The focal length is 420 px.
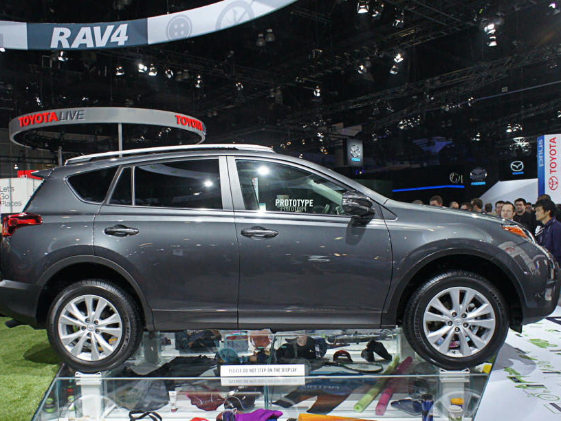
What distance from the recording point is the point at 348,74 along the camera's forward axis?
15.6 m

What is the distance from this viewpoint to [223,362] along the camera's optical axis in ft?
10.7

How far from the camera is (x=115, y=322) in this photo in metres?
2.98

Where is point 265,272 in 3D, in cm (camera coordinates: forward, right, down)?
(289, -11, 43)

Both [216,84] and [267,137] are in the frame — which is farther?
[267,137]

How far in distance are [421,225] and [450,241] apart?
22cm

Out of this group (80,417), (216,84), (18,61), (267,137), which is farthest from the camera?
(267,137)

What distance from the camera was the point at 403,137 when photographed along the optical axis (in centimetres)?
2193

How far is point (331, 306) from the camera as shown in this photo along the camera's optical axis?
2.91 meters

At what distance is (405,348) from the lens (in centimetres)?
330

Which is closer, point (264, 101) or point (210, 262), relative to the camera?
point (210, 262)

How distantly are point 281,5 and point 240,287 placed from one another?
3.77 metres

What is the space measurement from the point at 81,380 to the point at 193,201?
4.72 feet

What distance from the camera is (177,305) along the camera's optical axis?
9.62ft

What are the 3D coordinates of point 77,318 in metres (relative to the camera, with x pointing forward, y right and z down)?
(2.96, -1.45, 0.77)

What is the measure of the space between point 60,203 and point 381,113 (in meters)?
16.3

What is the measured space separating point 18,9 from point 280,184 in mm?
11421

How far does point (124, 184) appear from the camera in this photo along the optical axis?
3.09 m

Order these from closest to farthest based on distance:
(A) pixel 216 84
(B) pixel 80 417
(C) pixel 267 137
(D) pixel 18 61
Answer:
1. (B) pixel 80 417
2. (D) pixel 18 61
3. (A) pixel 216 84
4. (C) pixel 267 137

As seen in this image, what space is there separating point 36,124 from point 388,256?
8686mm

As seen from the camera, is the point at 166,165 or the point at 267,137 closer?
the point at 166,165

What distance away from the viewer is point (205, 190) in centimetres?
308

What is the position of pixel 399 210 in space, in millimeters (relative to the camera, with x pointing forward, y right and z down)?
(3019, 849, 2)
